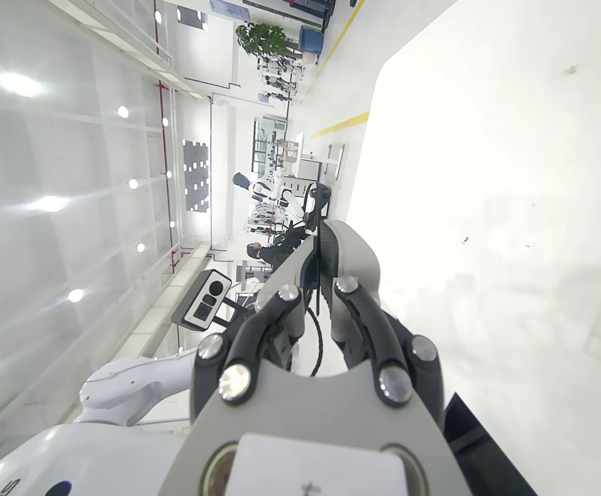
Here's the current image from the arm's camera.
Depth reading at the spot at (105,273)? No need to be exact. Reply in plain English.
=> The range from the camera to the spot at (105,273) is 505 centimeters.
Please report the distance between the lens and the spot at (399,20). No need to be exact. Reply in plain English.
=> The camera is separated from the spot at (399,20) by 162 centimeters.
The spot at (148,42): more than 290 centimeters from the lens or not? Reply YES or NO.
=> YES.
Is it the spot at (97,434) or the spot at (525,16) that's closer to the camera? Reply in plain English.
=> Of the spot at (97,434) and the spot at (525,16), the lower depth value goes to the spot at (525,16).
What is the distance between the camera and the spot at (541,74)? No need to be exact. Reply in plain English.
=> The camera is separated from the spot at (541,74) by 20 centimeters.
